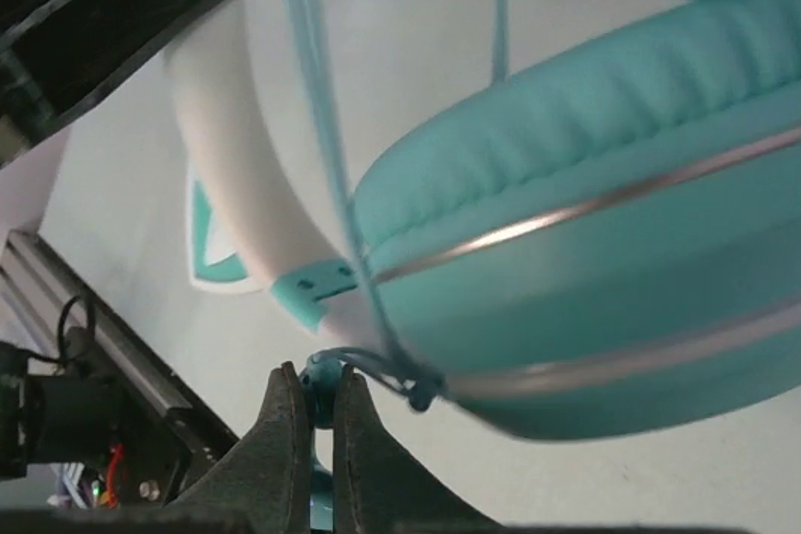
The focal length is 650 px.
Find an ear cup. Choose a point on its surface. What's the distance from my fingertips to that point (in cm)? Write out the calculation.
Where the fingertips would meet: pixel (323, 389), depth ≈ 14.9 cm
Ear cup: pixel (758, 63), depth ≈ 9.0 cm
Forward = object depth - fingertip depth = 9.0 - 14.9 = -5.9 cm
Right of the fingertips ≈ 6.1 cm
Down from the fingertips ≈ -5.2 cm
Total distance = sqrt(forward^2 + right^2 + down^2) = sqrt((-5.9)^2 + 6.1^2 + (-5.2)^2) = 10.0 cm
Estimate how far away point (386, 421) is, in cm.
31.9
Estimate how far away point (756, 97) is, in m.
0.09
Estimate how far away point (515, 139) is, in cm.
9.9
